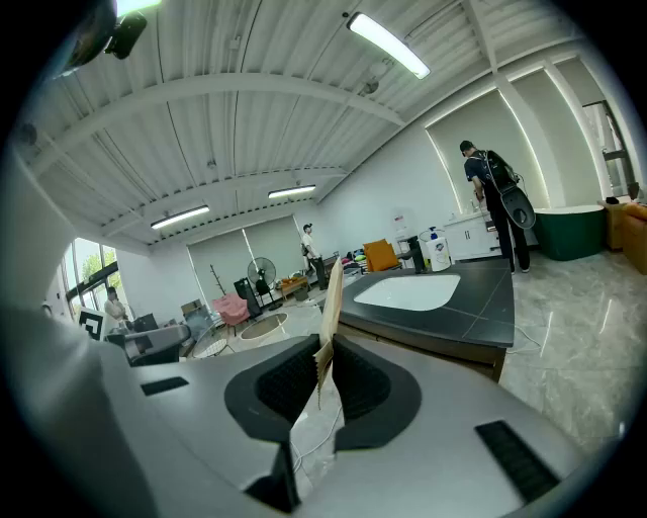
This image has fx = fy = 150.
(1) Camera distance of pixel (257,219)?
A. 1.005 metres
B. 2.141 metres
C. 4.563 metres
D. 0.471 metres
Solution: C
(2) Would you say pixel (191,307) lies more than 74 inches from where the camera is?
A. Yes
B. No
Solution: A
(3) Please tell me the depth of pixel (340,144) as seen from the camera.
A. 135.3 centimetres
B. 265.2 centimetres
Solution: B
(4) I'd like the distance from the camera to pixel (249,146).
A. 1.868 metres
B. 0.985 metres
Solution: A
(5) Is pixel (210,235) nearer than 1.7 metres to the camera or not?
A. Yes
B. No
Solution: B
